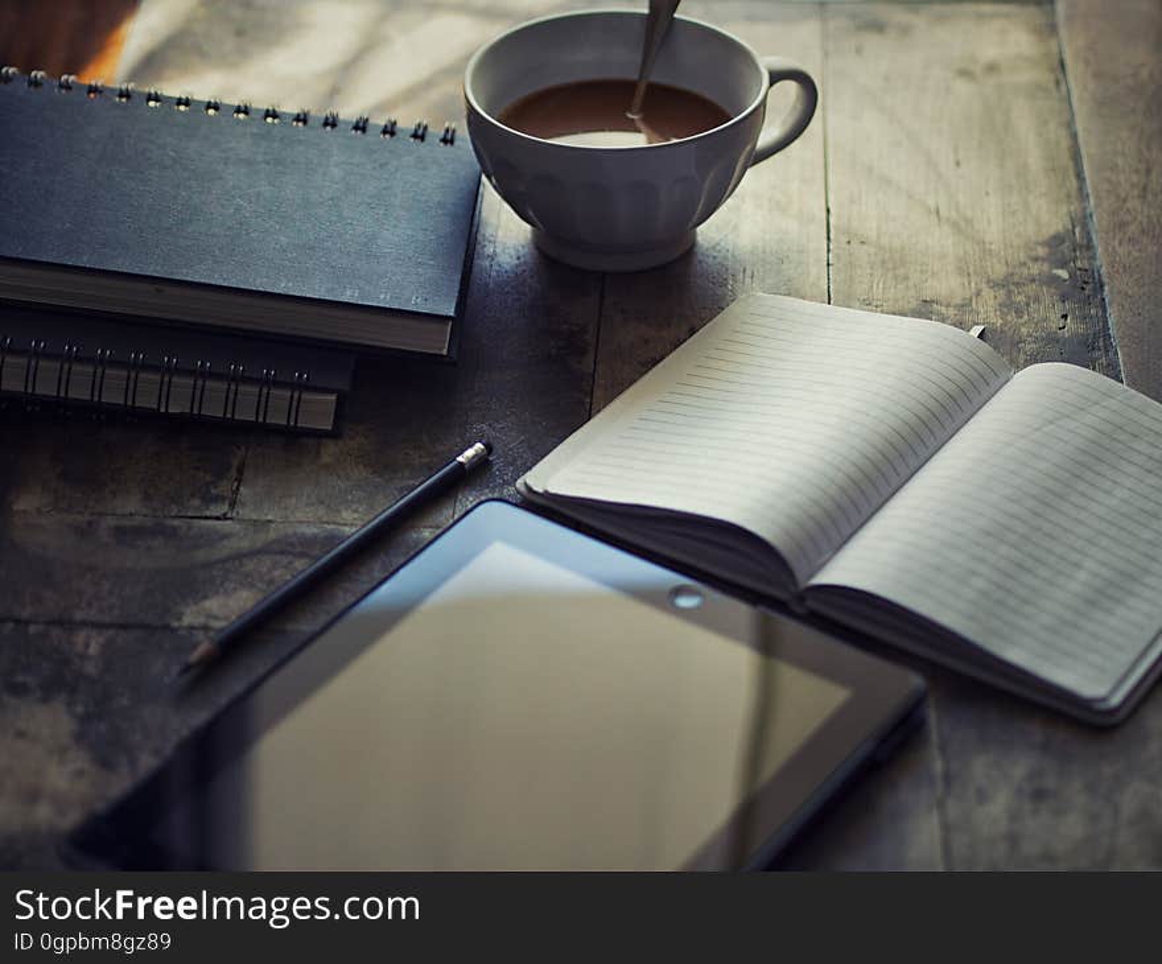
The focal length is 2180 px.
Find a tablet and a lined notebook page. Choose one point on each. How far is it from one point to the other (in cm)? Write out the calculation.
Tablet: at (520, 726), depth ≈ 73.4 cm
Lined notebook page: at (782, 421), depth ≈ 84.3 cm
Offset across the image ≈ 14.4 cm
Depth offset = 84.3 − 73.4 = 10.9 cm
Total distance = √(offset across the image² + depth offset²) = √(14.4² + 10.9²) = 18.1 cm
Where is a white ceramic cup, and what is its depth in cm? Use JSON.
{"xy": [625, 177], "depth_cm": 89.4}
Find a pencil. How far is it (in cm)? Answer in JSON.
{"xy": [338, 556], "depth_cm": 81.0}
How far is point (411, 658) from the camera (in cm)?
75.5
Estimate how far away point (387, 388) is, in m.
0.90
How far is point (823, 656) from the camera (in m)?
0.75
